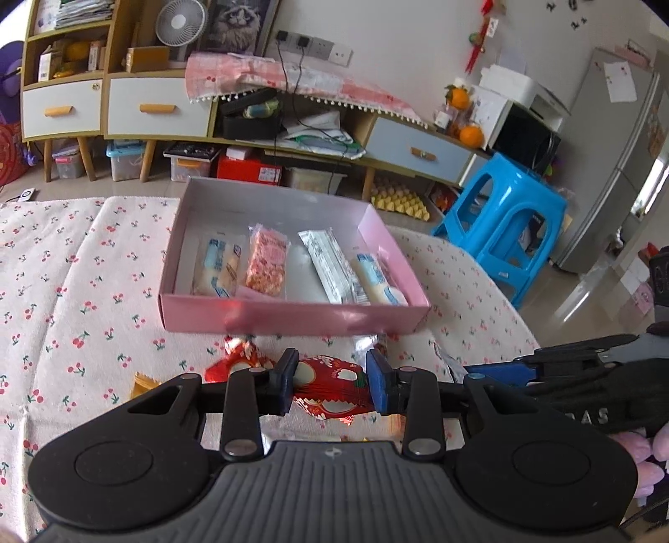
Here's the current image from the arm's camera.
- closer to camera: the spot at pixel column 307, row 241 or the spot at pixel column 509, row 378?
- the spot at pixel column 509, row 378
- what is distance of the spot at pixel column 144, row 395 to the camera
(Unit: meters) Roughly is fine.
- 0.08 m
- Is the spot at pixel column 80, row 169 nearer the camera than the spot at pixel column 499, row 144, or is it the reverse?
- the spot at pixel column 80, row 169
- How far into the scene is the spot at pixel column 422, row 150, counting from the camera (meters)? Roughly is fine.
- 1.10 m
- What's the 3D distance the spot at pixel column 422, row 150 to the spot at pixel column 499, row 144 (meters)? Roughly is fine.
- 0.39 m
